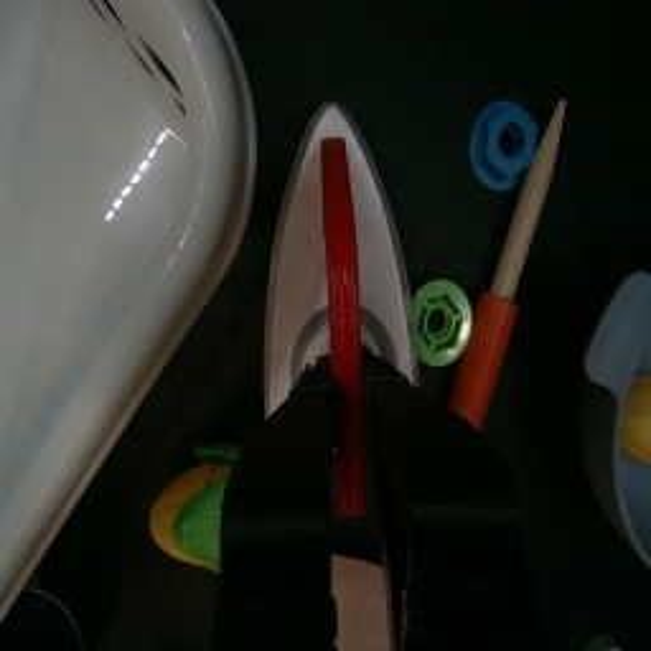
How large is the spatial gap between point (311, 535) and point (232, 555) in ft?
0.047

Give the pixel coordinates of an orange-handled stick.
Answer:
(504, 268)

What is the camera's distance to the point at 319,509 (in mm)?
71

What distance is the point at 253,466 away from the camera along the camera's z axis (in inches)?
3.09

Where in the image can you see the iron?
(298,245)

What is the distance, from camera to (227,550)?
0.070 meters

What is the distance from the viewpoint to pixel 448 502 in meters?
0.071

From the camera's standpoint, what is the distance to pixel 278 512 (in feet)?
0.233

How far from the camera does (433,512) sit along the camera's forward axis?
0.071 m

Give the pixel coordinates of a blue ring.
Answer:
(504,136)

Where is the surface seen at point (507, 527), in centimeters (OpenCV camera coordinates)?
(3.2, 2.7, 7.1)

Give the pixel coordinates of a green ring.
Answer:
(443, 319)

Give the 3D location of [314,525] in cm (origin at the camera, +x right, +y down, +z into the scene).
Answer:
(-0.2, 2.7, 7.0)

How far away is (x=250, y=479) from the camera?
0.248 ft

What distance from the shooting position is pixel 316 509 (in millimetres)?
71

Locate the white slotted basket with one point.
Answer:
(105, 258)
